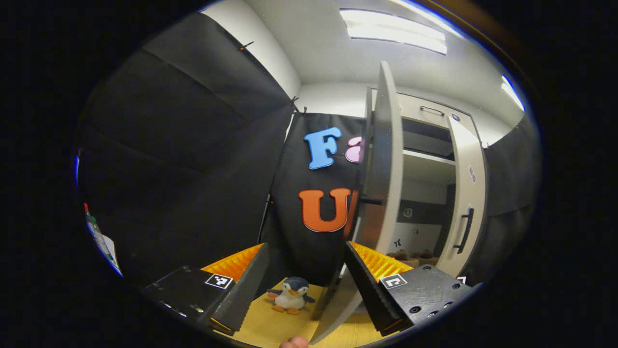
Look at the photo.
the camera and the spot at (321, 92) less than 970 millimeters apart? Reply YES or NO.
NO
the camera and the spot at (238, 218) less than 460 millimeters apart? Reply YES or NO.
NO
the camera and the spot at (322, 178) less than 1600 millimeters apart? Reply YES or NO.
YES
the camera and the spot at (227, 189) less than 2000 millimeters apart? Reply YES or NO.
YES
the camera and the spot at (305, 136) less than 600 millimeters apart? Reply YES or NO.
NO
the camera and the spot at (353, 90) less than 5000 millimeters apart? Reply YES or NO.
YES
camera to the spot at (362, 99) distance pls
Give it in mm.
roughly 2114 millimeters
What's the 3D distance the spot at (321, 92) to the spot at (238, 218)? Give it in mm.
roughly 2568 millimeters
